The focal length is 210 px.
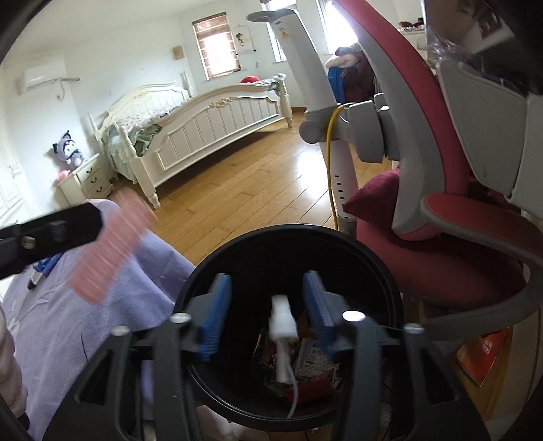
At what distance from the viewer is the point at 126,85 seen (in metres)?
2.190

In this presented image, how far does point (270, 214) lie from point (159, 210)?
0.876 metres

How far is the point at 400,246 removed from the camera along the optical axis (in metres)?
0.263

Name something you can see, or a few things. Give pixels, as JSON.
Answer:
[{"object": "blurred roller", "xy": [109, 248]}, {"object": "white spray pump", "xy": [283, 326]}]

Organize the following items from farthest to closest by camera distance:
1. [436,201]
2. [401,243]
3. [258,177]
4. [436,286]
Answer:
[258,177] → [401,243] → [436,286] → [436,201]

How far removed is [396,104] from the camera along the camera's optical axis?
15.4 centimetres

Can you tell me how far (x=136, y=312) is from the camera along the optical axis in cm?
15.0

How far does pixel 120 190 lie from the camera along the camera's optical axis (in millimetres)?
2052

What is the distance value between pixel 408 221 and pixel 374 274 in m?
0.082

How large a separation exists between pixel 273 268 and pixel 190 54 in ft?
13.613

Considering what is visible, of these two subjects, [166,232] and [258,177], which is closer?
[166,232]

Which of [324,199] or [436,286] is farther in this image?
[324,199]

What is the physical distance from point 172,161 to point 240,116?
0.795 m

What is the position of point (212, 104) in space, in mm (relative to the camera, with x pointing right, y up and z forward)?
(-454, 1047, 1529)

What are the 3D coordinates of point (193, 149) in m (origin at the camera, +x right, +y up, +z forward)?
(-0.592, 0.638, 1.567)

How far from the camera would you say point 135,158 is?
1203 mm

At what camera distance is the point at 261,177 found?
1.410 metres

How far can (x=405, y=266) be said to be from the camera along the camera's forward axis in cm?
25.1
